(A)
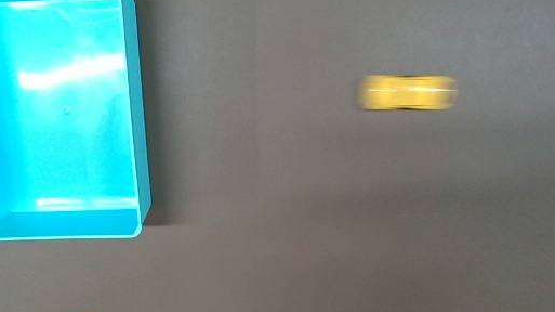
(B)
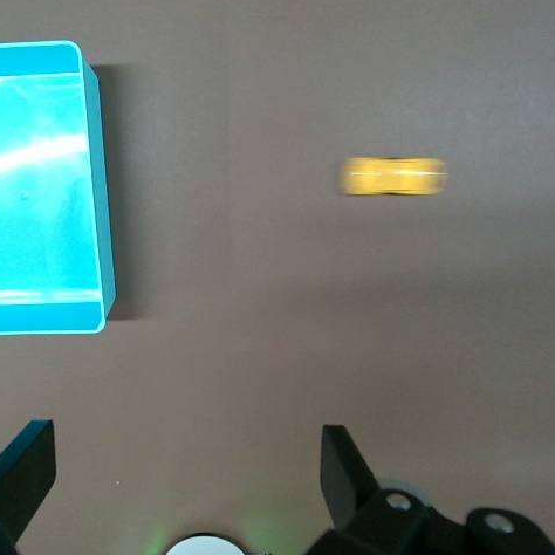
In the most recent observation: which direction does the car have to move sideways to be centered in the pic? left
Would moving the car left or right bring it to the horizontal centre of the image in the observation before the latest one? left
